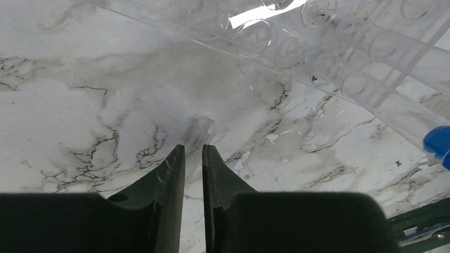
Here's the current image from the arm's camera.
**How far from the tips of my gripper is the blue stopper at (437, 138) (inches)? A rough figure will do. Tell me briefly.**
Estimated at 4 inches.

